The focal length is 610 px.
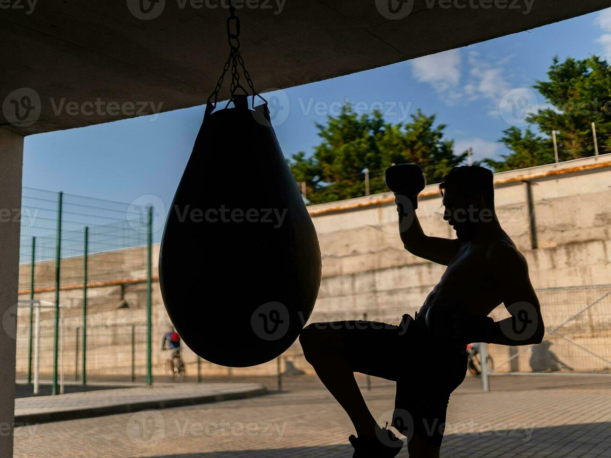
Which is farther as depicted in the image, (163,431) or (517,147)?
(517,147)

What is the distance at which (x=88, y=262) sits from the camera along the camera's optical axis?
2206 centimetres

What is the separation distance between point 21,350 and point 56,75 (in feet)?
59.8

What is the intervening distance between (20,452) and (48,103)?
14.8 ft

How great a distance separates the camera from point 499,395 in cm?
1133

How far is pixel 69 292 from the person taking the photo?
71.6 feet

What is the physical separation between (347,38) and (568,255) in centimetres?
1286

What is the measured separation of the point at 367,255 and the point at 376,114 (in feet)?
61.0

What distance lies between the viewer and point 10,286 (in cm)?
497

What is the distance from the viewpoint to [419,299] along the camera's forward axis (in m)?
16.8

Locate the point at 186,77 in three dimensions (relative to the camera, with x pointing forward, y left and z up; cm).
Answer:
(421, 82, 105)

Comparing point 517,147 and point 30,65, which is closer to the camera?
point 30,65

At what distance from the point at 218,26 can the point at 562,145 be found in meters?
24.2

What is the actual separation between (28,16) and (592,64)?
25.4 meters

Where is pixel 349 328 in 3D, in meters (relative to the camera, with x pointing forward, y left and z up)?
(2.62, -0.19, -0.43)

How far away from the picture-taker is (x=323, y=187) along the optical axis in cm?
3447

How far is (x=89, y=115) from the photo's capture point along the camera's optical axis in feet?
15.7

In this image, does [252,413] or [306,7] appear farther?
[252,413]

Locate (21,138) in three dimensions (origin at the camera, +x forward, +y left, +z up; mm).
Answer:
(5180, 2419, 770)

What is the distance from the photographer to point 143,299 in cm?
2075

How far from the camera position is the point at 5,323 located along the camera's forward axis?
15.8 feet

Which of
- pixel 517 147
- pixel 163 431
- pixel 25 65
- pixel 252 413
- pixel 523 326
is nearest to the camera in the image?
pixel 523 326

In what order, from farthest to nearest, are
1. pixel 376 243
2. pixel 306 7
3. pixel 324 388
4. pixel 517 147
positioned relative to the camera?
pixel 517 147
pixel 376 243
pixel 324 388
pixel 306 7
